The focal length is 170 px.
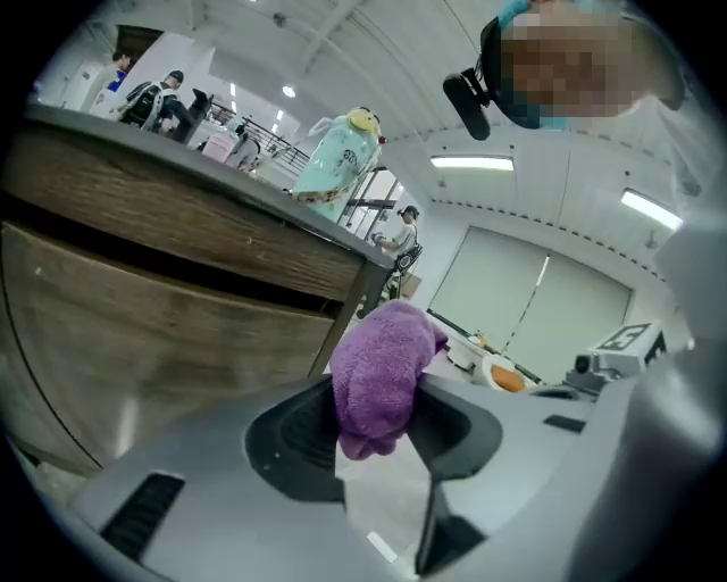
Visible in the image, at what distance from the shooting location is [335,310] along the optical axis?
18.1 centimetres

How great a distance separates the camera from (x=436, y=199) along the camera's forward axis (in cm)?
372.0

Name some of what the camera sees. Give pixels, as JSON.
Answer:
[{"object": "cabinet doors", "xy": [148, 330]}]

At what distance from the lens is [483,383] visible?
5.600ft

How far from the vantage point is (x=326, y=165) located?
0.627 ft

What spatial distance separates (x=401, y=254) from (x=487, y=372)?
188.0 cm

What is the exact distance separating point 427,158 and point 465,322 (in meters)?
3.094

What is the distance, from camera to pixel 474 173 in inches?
87.81

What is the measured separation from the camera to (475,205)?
306.2 centimetres

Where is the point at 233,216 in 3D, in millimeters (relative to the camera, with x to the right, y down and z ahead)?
(-86, -48, 90)

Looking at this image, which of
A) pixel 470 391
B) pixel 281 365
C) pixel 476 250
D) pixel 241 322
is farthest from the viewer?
pixel 476 250

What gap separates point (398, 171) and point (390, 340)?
3851mm

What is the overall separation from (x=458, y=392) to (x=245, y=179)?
0.158 metres

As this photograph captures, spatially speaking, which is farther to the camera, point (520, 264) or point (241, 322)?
point (520, 264)

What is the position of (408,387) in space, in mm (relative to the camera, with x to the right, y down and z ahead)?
(19, 44, 71)

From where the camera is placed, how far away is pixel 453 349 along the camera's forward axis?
8.756ft

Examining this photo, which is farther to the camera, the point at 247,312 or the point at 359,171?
the point at 359,171

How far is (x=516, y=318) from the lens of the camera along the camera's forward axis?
2453mm
